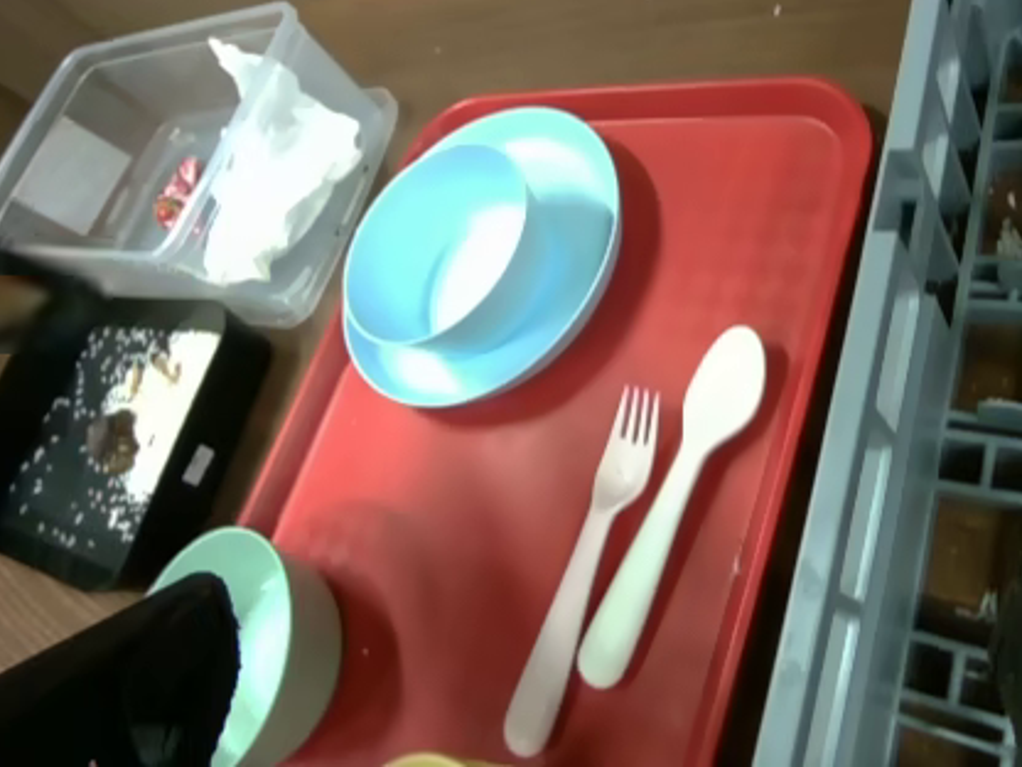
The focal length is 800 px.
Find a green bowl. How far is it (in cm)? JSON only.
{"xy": [283, 603], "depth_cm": 36.2}
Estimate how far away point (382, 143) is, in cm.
55.2
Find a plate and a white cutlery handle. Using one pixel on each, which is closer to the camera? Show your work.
Plate: pixel (423, 377), depth ≈ 42.8 cm
White cutlery handle: pixel (610, 642), depth ≈ 31.7 cm
Depths: 31.7 < 42.8
Closer to the camera: white cutlery handle
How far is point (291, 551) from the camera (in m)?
0.436
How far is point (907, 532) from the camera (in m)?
0.264
